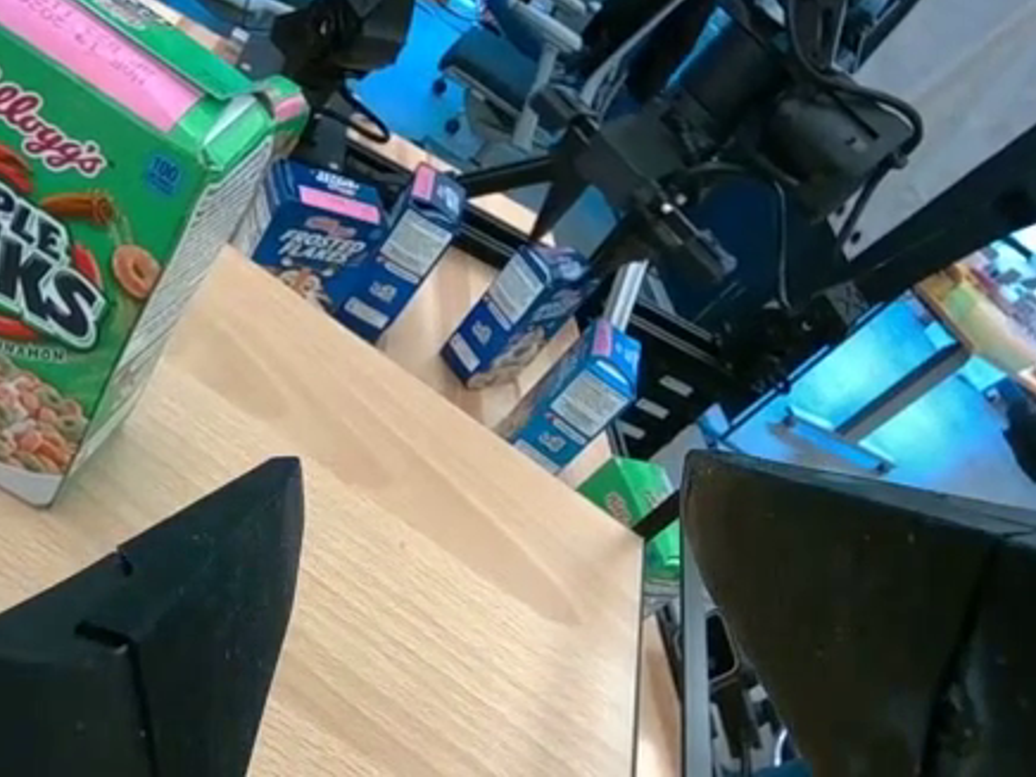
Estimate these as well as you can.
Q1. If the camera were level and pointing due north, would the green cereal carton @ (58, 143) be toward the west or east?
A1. west

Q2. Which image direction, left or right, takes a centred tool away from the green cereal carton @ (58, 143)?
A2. right

